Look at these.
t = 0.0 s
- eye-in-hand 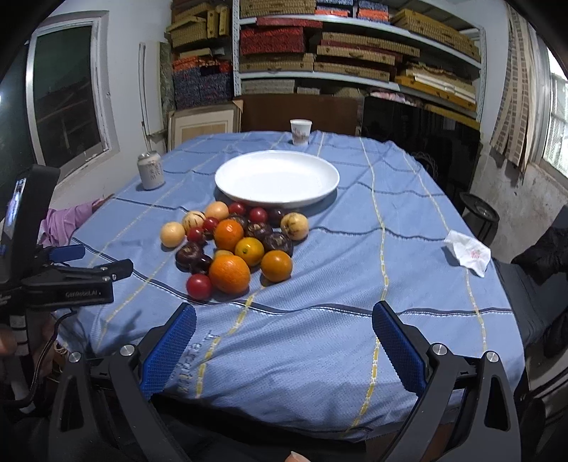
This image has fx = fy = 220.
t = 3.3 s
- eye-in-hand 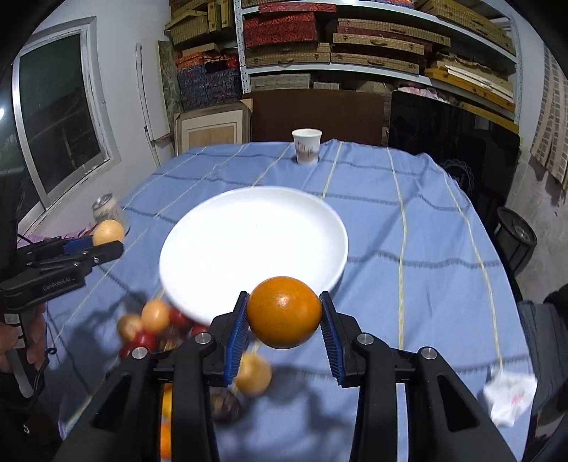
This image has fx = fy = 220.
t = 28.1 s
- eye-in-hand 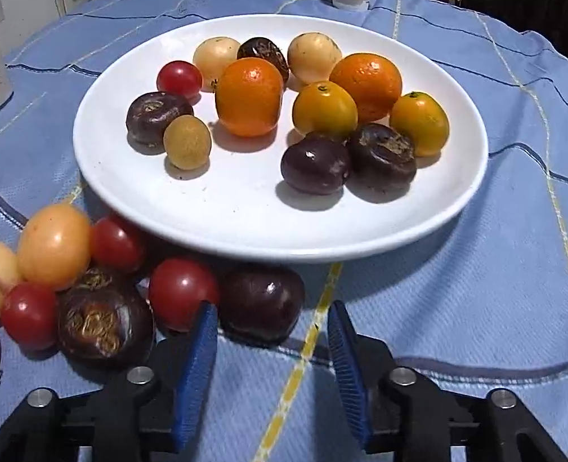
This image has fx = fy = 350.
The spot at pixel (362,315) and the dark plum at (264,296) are 48 mm apart.
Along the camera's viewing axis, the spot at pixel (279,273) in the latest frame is 131 mm out.
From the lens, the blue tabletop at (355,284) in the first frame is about 260 mm away.
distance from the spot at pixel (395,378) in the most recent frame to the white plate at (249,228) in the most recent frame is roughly 104 mm
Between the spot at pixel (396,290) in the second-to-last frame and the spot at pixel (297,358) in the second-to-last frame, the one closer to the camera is the spot at pixel (297,358) in the second-to-last frame.
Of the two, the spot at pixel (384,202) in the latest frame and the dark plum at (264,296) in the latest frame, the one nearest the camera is the dark plum at (264,296) in the latest frame.
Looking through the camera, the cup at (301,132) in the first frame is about 664 mm away.
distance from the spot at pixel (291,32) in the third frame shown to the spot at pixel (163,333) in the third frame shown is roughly 265 mm
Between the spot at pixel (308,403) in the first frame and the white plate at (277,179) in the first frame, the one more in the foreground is the spot at pixel (308,403) in the first frame.
